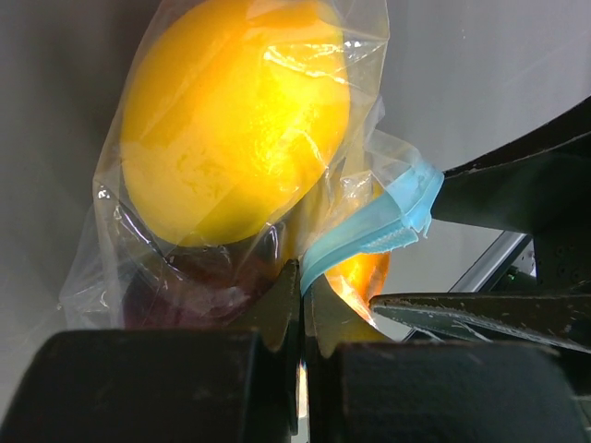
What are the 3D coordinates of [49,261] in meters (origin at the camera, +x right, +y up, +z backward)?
(-0.091, -0.014, -0.129)

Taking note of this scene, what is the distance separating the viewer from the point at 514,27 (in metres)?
0.302

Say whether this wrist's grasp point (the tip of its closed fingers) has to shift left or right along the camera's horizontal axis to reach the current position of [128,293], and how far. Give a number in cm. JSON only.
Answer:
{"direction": "left", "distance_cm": 7.0}

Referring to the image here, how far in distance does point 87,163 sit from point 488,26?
0.968 ft

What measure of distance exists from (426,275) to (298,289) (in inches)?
9.82

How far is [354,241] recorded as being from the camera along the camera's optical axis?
0.109 meters

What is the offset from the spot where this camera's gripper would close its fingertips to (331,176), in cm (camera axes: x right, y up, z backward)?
(1.0, 3.5, 2.1)

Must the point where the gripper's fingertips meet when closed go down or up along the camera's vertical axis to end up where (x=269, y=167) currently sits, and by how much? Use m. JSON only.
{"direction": "up", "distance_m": 0.035}

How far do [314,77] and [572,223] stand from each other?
0.443 ft

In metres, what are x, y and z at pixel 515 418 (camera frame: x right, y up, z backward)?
(0.018, -0.016, -0.030)

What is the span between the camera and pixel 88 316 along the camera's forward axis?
143 mm

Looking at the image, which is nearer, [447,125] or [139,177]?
[139,177]

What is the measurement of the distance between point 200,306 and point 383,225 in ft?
0.258

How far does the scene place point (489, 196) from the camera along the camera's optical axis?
165 mm

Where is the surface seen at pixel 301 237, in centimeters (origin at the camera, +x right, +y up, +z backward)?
(0.0, -0.5, -12.7)

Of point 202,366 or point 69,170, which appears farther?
point 69,170

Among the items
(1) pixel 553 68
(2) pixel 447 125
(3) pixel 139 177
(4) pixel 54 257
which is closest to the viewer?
(3) pixel 139 177

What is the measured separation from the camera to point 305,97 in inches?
4.24

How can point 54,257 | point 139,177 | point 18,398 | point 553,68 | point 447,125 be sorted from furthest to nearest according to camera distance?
point 553,68 > point 447,125 > point 54,257 > point 139,177 > point 18,398

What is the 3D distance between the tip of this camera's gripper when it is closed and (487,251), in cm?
34.0

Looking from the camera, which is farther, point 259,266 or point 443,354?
point 259,266

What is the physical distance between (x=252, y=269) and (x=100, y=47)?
9.2cm

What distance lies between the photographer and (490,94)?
309 mm

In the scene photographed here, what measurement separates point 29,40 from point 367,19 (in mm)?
156

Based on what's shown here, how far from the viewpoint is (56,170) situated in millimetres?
122

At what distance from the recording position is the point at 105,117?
0.127 meters

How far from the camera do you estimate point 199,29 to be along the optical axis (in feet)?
0.319
